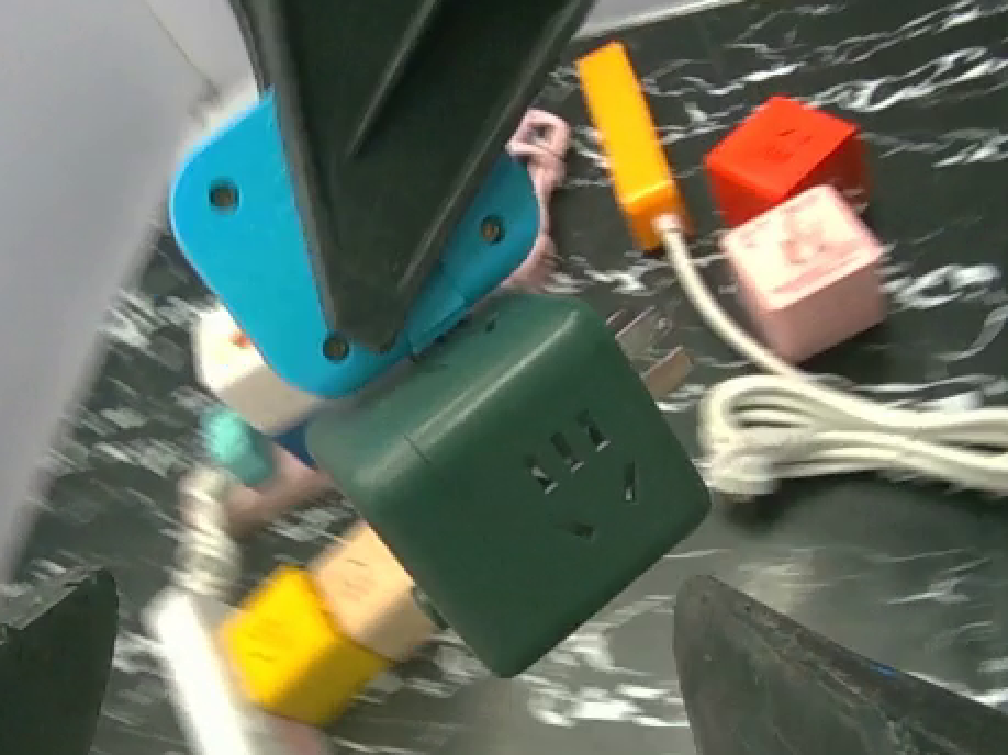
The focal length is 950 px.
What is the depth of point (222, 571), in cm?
61.6
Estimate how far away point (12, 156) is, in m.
0.80
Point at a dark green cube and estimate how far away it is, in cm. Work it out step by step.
Position in the image: (508, 464)
Edges: (429, 353), (620, 591)
Size in pixels = √((620 − 429)² + (591 − 353)²) = 305 px
True size ≈ 6.0 cm
Depth = focal length × true size / size in pixels = 950 × 6.0 / 305 = 18.7 cm
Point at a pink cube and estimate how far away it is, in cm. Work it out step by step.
Position in the image: (807, 249)
Edges: (776, 209), (845, 338)
Size in pixels = √((845 − 776)² + (338 − 209)²) = 146 px
True size ≈ 8.0 cm
Depth = focal length × true size / size in pixels = 950 × 8.0 / 146 = 52.1 cm
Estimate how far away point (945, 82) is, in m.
0.57
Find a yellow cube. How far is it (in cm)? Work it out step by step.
Position in the image: (301, 666)
Edges: (247, 601), (345, 708)
Size in pixels = √((345 − 247)² + (708 − 601)²) = 145 px
True size ≈ 8.3 cm
Depth = focal length × true size / size in pixels = 950 × 8.3 / 145 = 54.4 cm
